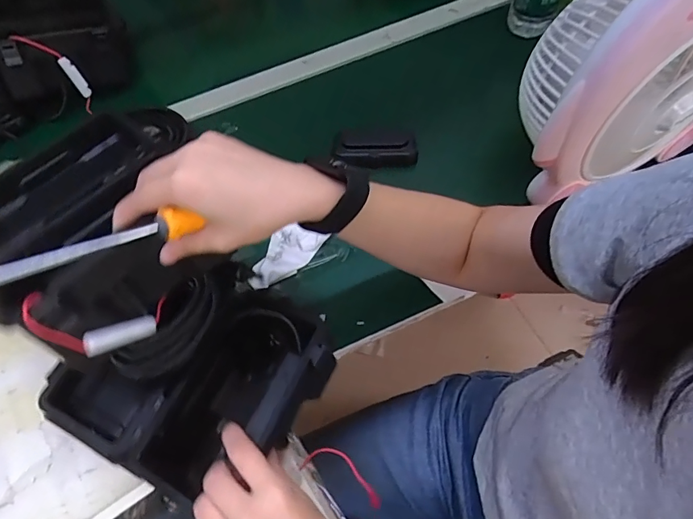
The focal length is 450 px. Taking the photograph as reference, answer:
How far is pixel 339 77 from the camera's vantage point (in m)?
0.68

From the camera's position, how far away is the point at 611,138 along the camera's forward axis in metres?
0.46

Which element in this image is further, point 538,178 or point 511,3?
point 511,3

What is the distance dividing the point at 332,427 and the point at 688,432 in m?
0.45

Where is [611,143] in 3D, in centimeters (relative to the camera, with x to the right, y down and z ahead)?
(26.2, -11.6, 46.7)

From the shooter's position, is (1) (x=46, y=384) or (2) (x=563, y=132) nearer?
(1) (x=46, y=384)

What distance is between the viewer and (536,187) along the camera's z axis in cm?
51.5

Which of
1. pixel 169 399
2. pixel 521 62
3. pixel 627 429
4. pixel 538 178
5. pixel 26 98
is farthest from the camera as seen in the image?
pixel 521 62

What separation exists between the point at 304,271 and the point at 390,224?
171mm

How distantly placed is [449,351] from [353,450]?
650 millimetres

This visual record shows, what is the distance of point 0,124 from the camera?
0.62m

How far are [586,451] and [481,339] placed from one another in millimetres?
888

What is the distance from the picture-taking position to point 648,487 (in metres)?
0.25

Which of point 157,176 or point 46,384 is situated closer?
point 157,176

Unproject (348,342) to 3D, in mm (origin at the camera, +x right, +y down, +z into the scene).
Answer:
(2, 89, 482)

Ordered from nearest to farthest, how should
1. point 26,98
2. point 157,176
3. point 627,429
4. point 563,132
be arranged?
point 627,429
point 157,176
point 563,132
point 26,98

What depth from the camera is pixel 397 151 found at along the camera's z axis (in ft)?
1.87

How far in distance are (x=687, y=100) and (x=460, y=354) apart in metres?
0.82

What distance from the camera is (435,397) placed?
1.979ft

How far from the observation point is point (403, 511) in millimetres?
564

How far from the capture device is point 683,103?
446mm

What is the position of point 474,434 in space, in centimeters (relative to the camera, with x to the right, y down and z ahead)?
(14.5, 19.9, 52.4)

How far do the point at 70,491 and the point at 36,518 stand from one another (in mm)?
34
